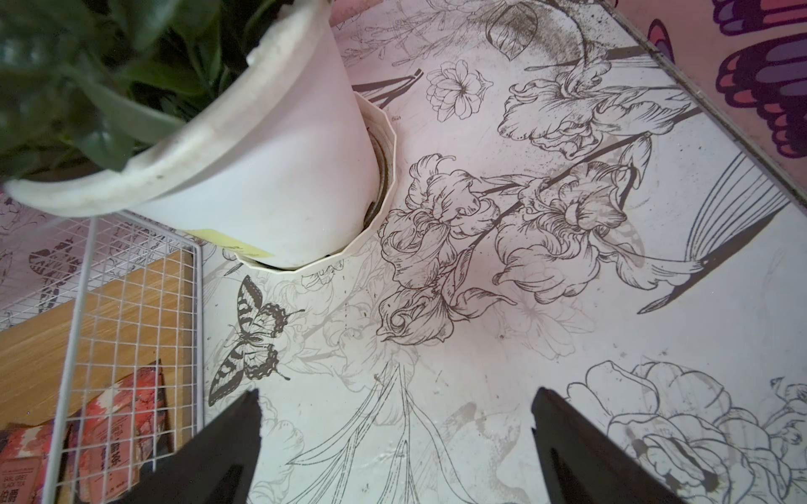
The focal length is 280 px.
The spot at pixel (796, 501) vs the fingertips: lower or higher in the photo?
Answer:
lower
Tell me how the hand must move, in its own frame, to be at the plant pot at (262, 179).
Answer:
left by 61 mm / up by 56 mm / forward by 63 mm
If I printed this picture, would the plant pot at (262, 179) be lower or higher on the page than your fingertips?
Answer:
higher
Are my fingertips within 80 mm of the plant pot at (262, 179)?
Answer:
no
